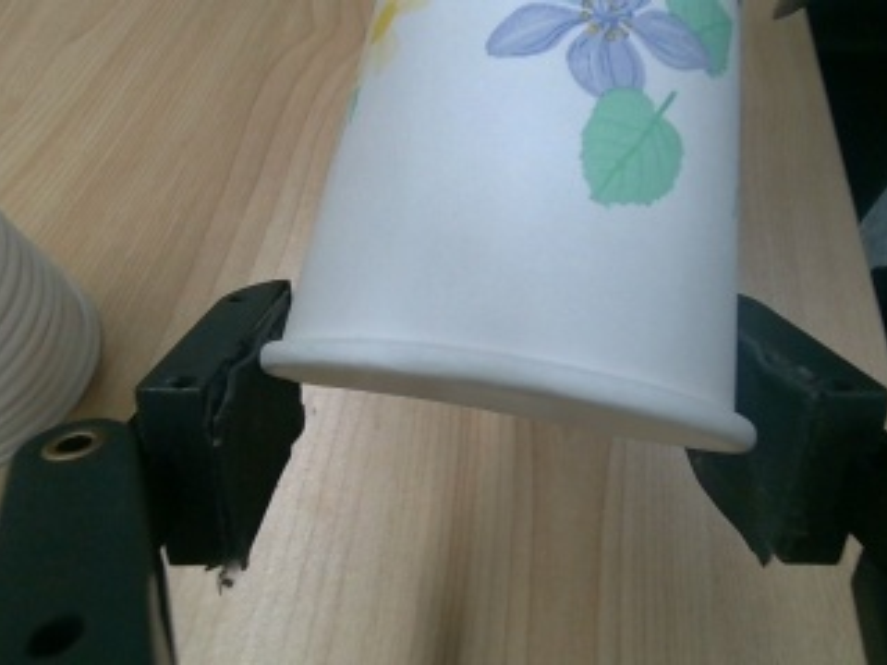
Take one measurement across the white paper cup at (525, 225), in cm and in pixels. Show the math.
Actual size ~ 4.9 cm
Edge pixels: (317, 225), (735, 225)
Size in the image = 735 - 317 = 418 px
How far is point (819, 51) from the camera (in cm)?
28.4
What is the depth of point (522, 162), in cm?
6.2
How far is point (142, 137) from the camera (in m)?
0.24
